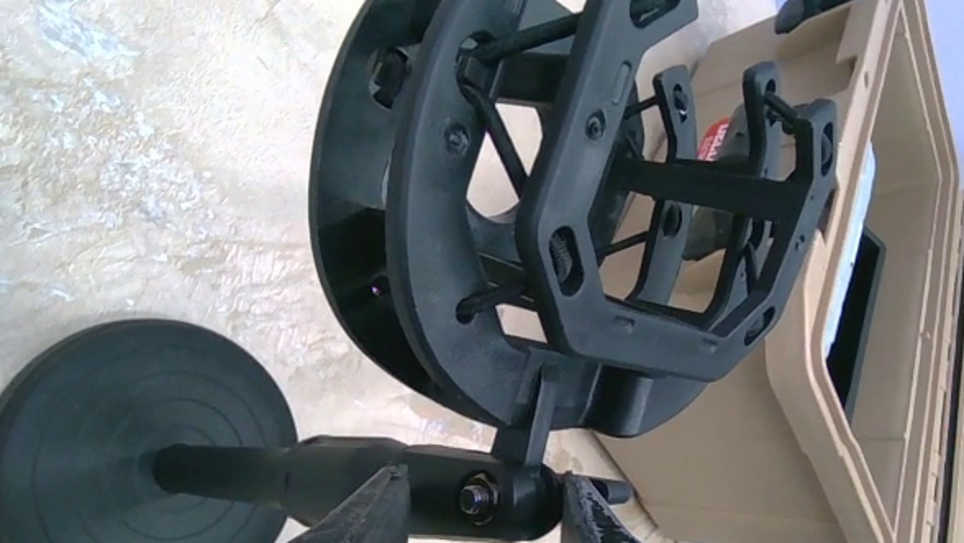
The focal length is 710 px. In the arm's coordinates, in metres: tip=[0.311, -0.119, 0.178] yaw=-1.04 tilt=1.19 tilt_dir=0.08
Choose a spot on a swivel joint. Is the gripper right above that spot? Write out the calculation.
Swivel joint: pixel (481, 494)
Going straight down, the gripper lands at: (484, 487)
Offset right in the picture ~ -0.005 m
Offset up in the picture ~ -0.001 m
Picture right, in the arm's axes = (cos(yaw), sin(yaw)) = (cos(-1.04), sin(-1.04)) = (0.506, -0.862)
Picture up, in the arm's axes = (-sin(yaw), cos(yaw)) = (0.862, 0.506)
Move = offset right * picture right + offset up * picture up = -0.005 * (0.506, -0.862) + (-0.001) * (0.862, 0.506) = (-0.003, 0.004) m
New position = tip + move = (0.311, -0.119) + (-0.003, 0.004) = (0.308, -0.115) m
Length of the move = sqrt((-0.003)**2 + 0.004**2) = 0.005 m
Lined up (within 0.02 m)? 0.005 < 0.02, so yes
